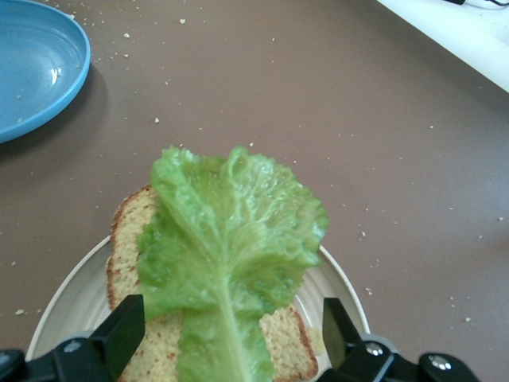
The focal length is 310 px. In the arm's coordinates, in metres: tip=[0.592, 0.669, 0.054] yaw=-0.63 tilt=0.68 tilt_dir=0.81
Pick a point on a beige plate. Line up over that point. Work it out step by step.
Beige plate: at (76, 309)
Going straight down, the gripper lands at: (236, 304)
Error right in the image ≈ -0.099 m
Error up in the image ≈ 0.005 m
Image right, in the arm's axes = (cos(yaw), sin(yaw)) = (cos(-0.63), sin(-0.63)) = (0.808, -0.589)
Image up, in the arm's axes = (-sin(yaw), cos(yaw)) = (0.589, 0.808)
Move = error right · image right + error up · image up = -0.099 · (0.808, -0.589) + 0.005 · (0.589, 0.808) = (-0.077, 0.062) m
New position = tip + move = (0.592, 0.669) + (-0.077, 0.062) = (0.515, 0.731) m
Distance to move = √((-0.077)² + 0.062²) = 0.099 m
Lined up before moving (within 0.02 m)? 0.099 ≥ 0.02, so no
